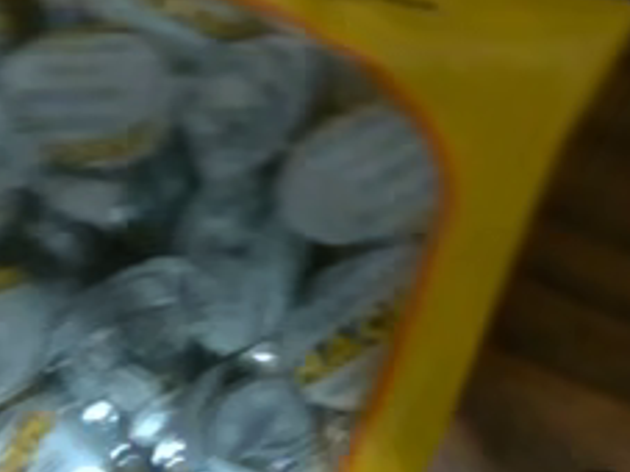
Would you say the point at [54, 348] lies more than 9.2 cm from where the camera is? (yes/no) Yes.
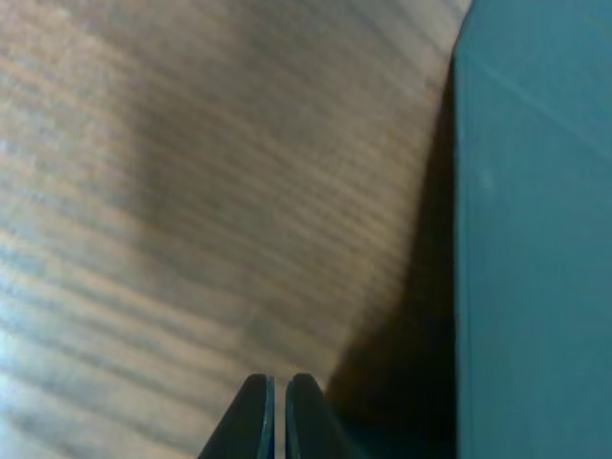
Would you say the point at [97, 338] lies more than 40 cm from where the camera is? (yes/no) No.
